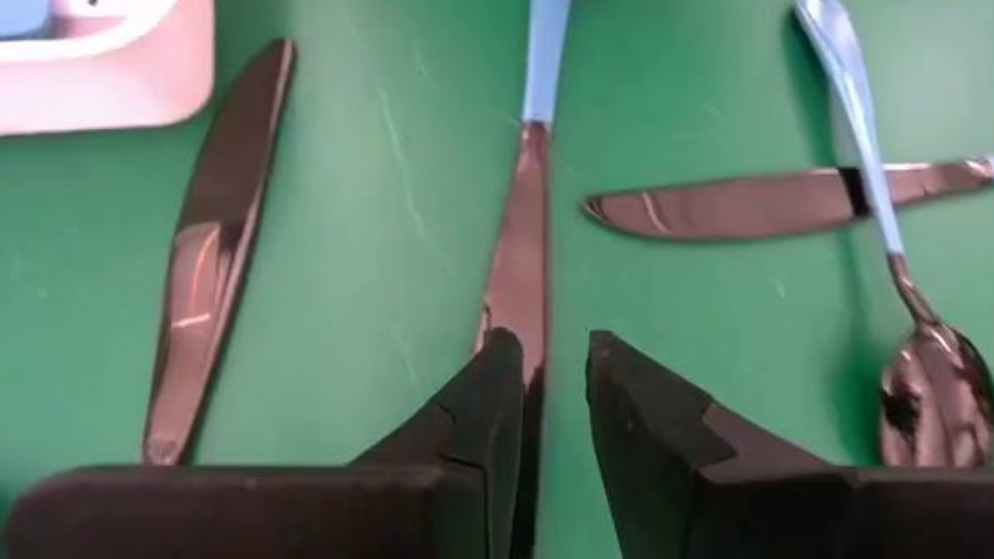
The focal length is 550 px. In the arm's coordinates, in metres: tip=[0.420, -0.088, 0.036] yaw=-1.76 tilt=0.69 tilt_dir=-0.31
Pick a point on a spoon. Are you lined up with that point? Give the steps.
Spoon: pixel (937, 400)
Where the gripper would land if lowered straight down: (535, 380)
Gap right in the picture ≈ 0.105 m
Gap up in the picture ≈ -0.005 m
Picture right, in the arm's axes = (cos(yaw), sin(yaw)) = (cos(-1.76), sin(-1.76)) = (-0.188, -0.982)
Picture up, in the arm's axes = (-sin(yaw), cos(yaw)) = (0.982, -0.188)
Move = gap right * picture right + gap up * picture up = 0.105 * (-0.188, -0.982) + (-0.005) * (0.982, -0.188) = (-0.025, -0.102) m
New position = tip + move = (0.420, -0.088) + (-0.025, -0.102) = (0.395, -0.190) m
Distance to move = sqrt((-0.025)^2 + (-0.102)^2) = 0.105 m
Lined up (within 0.02 m)? 0.105 >= 0.02, so no
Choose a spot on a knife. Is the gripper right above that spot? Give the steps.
Knife: pixel (225, 190)
Where the gripper would land if lowered straight down: (535, 380)
Gap right in the picture ≈ -0.086 m
Gap up in the picture ≈ 0.050 m
Picture right, in the arm's axes = (cos(yaw), sin(yaw)) = (cos(-1.76), sin(-1.76)) = (-0.188, -0.982)
Picture up, in the arm's axes = (-sin(yaw), cos(yaw)) = (0.982, -0.188)
Move = gap right * picture right + gap up * picture up = -0.086 * (-0.188, -0.982) + 0.050 * (0.982, -0.188) = (0.065, 0.075) m
New position = tip + move = (0.420, -0.088) + (0.065, 0.075) = (0.485, -0.013) m
Distance to move = sqrt(0.065^2 + 0.075^2) = 0.099 m
Lined up (within 0.02 m)? 0.099 >= 0.02, so no
